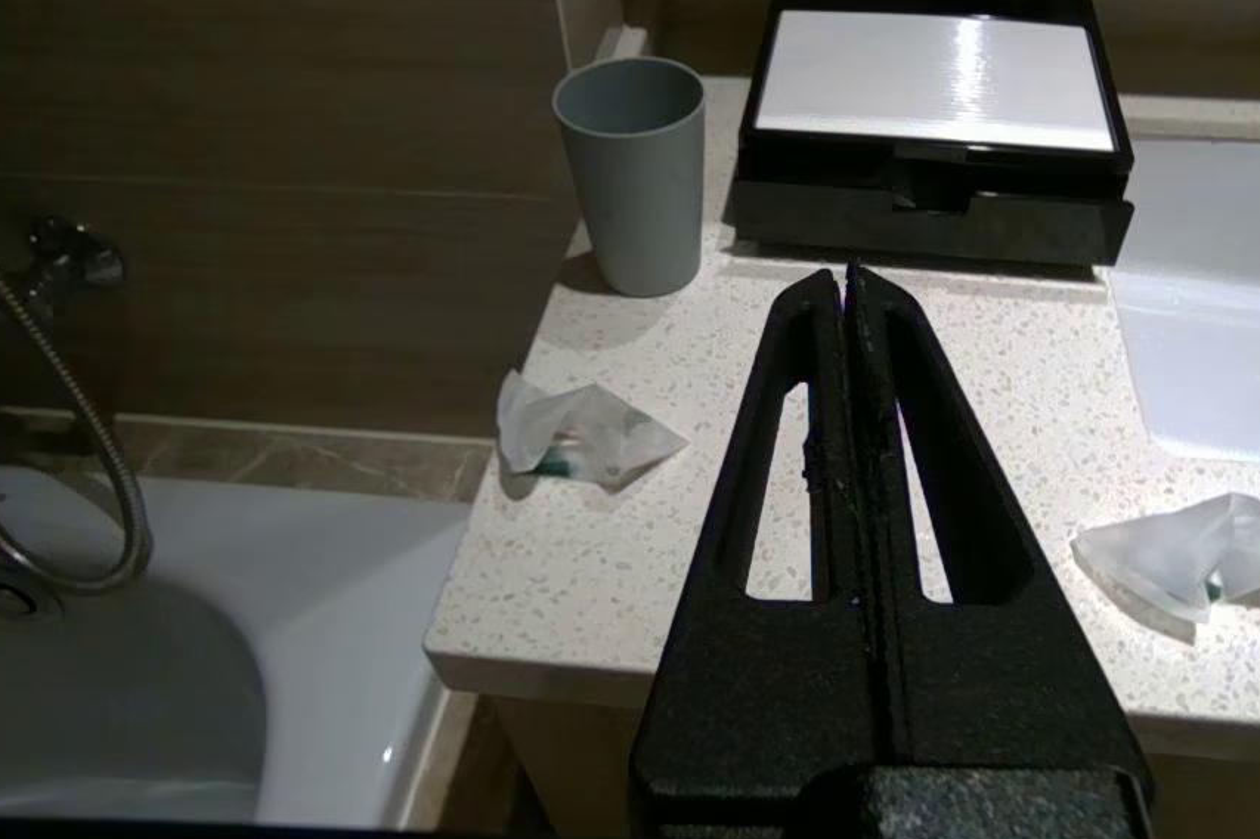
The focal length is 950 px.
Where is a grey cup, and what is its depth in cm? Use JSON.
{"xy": [631, 172], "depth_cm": 46.3}
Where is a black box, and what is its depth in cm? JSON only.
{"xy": [928, 95], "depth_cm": 55.4}
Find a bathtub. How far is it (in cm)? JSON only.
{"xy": [39, 696], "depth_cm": 86.8}
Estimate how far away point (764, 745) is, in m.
0.072
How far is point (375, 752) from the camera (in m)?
0.591
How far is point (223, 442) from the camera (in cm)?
80.7
